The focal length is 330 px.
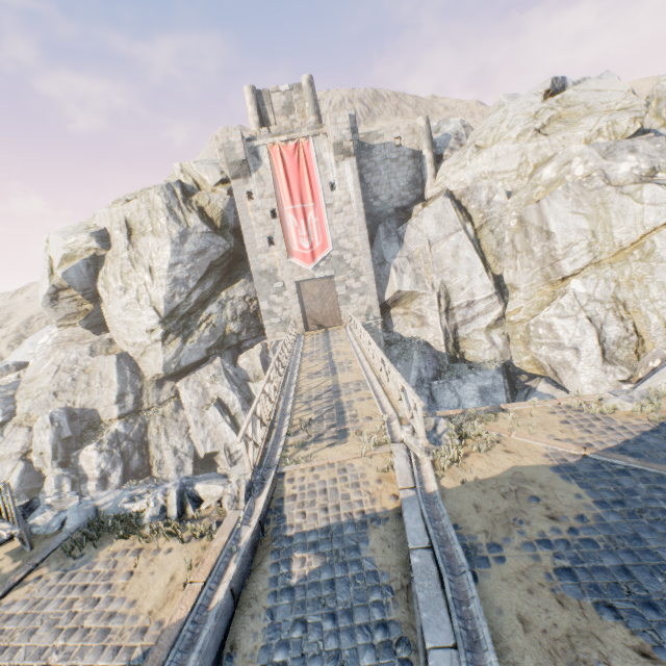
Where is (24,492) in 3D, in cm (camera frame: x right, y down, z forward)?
(-1944, 1007, 2098)

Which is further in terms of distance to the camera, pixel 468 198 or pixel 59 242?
pixel 59 242

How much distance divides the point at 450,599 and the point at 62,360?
106ft

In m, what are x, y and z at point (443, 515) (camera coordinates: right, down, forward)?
(2.00, 3.29, 6.00)

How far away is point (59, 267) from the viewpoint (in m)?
27.5

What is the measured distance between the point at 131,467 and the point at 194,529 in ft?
66.3

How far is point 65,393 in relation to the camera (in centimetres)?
2538

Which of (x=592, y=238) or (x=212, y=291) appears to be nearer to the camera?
(x=592, y=238)

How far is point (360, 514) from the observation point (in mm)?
6840

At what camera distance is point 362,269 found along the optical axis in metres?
25.3

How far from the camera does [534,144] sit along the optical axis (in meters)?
22.2

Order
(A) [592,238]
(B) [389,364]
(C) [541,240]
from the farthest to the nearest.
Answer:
(C) [541,240] → (A) [592,238] → (B) [389,364]

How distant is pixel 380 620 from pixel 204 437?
21752 millimetres

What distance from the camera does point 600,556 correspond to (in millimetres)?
4855

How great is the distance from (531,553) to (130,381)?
2787cm

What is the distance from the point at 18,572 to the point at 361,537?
682cm

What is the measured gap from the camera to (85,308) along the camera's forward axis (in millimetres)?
29250

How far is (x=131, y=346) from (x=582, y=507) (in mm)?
28993

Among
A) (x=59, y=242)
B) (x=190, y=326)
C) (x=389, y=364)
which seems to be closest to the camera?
(x=389, y=364)

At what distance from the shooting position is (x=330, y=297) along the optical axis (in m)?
25.8

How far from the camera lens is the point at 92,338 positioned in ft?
93.2

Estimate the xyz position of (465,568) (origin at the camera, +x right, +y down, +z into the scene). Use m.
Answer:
(1.97, 3.50, 4.95)

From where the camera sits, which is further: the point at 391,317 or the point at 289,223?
the point at 391,317
